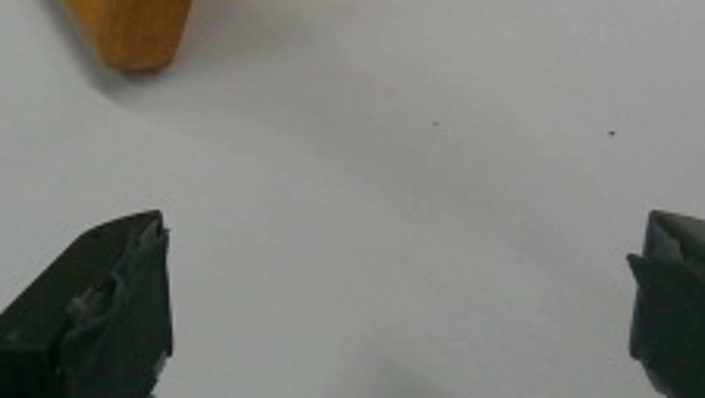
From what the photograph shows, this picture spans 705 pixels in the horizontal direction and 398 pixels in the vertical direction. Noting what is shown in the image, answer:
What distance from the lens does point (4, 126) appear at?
0.610 ft

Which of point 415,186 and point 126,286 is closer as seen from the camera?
point 126,286

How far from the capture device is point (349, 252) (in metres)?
0.17

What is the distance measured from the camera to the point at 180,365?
14.7cm

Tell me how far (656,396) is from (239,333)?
3.61 inches

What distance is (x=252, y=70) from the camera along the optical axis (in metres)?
0.20

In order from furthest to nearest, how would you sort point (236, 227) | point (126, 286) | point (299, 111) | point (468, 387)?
point (299, 111)
point (236, 227)
point (468, 387)
point (126, 286)

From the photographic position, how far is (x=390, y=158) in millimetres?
184

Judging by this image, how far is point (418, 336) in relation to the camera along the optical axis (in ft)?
0.50

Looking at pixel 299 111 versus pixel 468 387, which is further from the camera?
pixel 299 111

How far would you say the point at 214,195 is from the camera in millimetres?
175

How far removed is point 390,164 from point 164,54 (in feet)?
0.23

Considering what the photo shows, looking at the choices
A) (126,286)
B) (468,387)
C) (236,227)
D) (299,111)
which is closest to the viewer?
(126,286)

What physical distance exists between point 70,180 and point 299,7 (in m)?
0.09

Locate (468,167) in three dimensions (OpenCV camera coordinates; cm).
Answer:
(3.1, -0.8, 18.3)

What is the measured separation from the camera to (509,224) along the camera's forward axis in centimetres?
17.2

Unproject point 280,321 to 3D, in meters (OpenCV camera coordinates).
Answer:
(-0.016, 0.028, 0.154)

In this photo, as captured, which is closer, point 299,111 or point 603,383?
point 603,383

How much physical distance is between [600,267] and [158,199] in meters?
0.11

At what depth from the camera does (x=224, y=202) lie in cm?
17.3

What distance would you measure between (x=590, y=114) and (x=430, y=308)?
0.266 feet

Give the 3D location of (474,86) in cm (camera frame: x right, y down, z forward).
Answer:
(3.6, -3.3, 20.2)

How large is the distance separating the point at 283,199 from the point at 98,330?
102 millimetres
